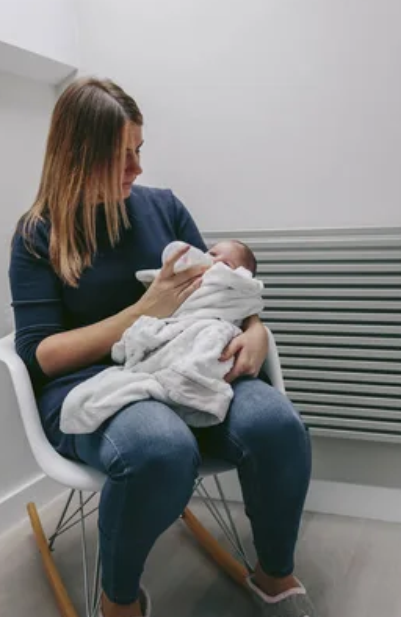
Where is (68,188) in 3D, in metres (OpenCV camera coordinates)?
(-0.25, -0.23, 1.29)

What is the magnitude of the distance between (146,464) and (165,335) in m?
0.24

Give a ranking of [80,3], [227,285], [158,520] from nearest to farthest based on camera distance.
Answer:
[158,520] < [227,285] < [80,3]

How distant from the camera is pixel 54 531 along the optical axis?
1.66 m

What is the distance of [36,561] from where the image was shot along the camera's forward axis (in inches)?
61.3

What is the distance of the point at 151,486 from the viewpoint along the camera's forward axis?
104cm

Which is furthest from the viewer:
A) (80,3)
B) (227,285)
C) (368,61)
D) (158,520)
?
(80,3)

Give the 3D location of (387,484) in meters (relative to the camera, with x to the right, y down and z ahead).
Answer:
(0.48, 0.45, 1.72)

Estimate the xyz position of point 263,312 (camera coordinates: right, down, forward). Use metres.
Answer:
(0.16, 0.01, 1.78)

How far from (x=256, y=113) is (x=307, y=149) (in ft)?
0.55

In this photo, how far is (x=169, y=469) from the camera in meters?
1.05

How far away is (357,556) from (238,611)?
0.34 m

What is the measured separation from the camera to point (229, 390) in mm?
1170

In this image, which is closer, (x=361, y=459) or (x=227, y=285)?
(x=227, y=285)

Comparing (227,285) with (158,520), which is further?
(227,285)

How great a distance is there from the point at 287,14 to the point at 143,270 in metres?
0.79

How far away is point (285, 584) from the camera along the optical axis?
1.20 meters

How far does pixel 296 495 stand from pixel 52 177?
29.1 inches

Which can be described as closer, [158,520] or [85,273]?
[158,520]

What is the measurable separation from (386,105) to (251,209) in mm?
411

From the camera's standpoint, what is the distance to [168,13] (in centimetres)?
182

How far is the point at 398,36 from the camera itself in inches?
62.8

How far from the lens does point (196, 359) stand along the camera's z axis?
1139 millimetres
